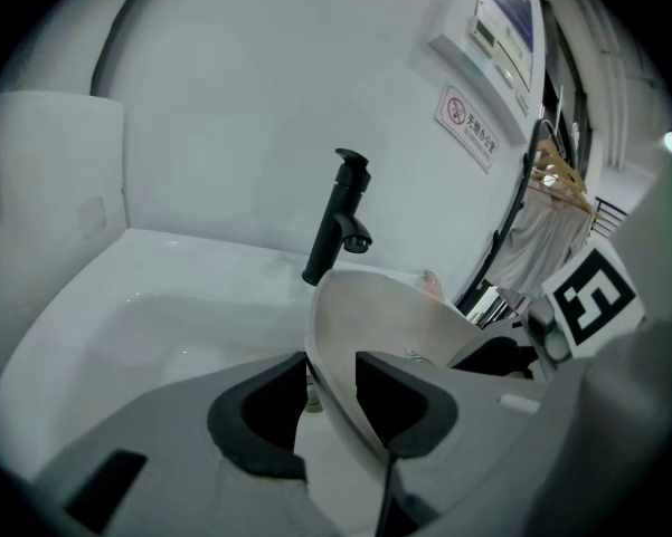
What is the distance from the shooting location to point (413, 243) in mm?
393

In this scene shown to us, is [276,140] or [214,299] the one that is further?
[276,140]

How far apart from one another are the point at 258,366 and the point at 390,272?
1.223 feet

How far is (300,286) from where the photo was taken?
26.2cm

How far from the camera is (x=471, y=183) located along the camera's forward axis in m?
0.355

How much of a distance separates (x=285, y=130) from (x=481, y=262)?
2.283 feet

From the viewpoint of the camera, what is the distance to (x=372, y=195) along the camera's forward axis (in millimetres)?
313

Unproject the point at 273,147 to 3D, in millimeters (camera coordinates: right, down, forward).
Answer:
(-99, -194, 228)

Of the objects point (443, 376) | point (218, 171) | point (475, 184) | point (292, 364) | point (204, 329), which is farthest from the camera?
point (475, 184)

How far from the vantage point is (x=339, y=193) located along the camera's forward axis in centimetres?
20.0

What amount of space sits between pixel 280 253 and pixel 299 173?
143 mm

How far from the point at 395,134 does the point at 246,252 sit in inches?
13.68

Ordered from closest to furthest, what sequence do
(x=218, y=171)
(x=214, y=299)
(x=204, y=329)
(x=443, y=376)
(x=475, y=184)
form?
(x=443, y=376), (x=204, y=329), (x=214, y=299), (x=218, y=171), (x=475, y=184)

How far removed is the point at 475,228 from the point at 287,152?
54.6 centimetres

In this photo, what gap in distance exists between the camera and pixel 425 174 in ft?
1.037

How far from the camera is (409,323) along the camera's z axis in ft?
0.804

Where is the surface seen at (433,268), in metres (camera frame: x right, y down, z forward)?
(0.284, -0.001, 0.456)

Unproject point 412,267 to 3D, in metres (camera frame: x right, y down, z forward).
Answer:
(0.202, -0.003, 0.429)

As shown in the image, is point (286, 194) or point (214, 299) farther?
point (286, 194)

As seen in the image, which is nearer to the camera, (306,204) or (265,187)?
(265,187)

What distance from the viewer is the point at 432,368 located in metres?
0.067

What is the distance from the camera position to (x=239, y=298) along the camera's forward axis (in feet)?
0.686

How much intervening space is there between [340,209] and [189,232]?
277 mm
